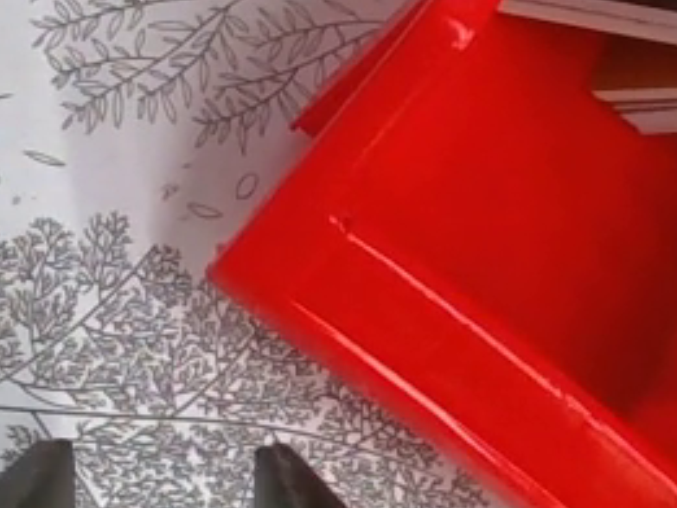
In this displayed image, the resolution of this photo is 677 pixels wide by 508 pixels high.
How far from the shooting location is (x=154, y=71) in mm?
251

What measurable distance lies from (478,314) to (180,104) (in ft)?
0.277

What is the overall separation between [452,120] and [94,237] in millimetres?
94

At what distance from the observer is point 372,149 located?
0.198m

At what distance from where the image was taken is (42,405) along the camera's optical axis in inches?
8.69

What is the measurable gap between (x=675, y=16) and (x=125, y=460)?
15.7 cm

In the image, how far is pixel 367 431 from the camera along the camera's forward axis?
0.250 meters

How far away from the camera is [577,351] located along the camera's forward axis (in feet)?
0.913

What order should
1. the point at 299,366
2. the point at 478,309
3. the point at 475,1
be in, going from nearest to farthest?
the point at 475,1, the point at 478,309, the point at 299,366

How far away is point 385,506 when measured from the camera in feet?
0.811

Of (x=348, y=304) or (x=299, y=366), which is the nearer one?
(x=348, y=304)

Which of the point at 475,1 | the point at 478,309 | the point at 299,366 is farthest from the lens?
the point at 299,366

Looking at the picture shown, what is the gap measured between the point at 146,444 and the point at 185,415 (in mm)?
11

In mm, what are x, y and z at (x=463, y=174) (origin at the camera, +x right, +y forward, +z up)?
(29, 276, 19)

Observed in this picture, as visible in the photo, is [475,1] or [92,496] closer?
[475,1]

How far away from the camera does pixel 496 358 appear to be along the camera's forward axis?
216mm

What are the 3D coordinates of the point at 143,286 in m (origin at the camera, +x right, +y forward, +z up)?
(-0.042, 0.237, -0.007)

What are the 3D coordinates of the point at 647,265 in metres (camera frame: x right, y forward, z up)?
(0.076, 0.294, -0.004)

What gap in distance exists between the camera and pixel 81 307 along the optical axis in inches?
9.03

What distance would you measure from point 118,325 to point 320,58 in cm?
8.3

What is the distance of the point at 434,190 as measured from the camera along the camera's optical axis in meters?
0.272

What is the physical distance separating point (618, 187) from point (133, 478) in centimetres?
14.6
